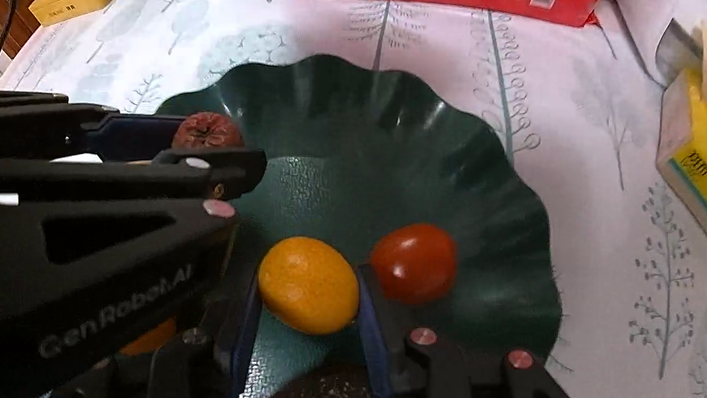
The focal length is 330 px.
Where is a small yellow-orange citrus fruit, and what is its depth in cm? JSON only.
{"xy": [307, 284], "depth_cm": 10.4}
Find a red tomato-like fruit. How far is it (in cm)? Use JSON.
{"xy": [415, 263], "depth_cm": 11.7}
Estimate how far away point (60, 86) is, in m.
0.262
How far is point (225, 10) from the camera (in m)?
0.255
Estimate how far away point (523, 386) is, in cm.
5.4
